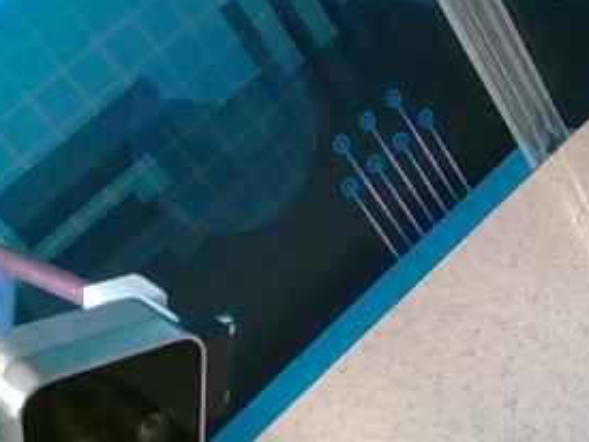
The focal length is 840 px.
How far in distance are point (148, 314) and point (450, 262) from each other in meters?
0.651

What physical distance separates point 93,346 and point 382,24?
73.3 centimetres

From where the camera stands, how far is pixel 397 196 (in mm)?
878

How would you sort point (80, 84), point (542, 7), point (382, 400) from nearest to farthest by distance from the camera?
point (382, 400) < point (80, 84) < point (542, 7)

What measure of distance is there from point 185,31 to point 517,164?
377 mm

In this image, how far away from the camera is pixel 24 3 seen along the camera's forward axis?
2.347 feet

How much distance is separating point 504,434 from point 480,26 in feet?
1.512

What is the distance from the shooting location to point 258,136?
0.808 metres

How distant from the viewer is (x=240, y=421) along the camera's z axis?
0.799 meters

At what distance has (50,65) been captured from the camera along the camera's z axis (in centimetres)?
72.7

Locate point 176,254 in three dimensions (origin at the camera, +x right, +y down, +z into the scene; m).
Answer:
(-0.109, 0.032, 0.787)

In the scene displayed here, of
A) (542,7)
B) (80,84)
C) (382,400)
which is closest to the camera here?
(382,400)

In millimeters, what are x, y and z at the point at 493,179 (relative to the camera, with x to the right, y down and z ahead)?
(215, -44, 906)

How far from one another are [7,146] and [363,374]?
35.7 centimetres

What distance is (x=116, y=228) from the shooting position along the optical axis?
76.1 cm

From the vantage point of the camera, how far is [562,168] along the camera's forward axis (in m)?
0.821

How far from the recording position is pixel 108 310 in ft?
0.574

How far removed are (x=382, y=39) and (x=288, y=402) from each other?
368 millimetres

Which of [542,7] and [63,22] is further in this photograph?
[542,7]

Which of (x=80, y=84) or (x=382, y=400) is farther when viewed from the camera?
(x=80, y=84)

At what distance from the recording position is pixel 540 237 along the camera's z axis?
74.3 centimetres

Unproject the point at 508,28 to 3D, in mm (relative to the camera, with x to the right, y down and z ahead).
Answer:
(220, -194, 873)
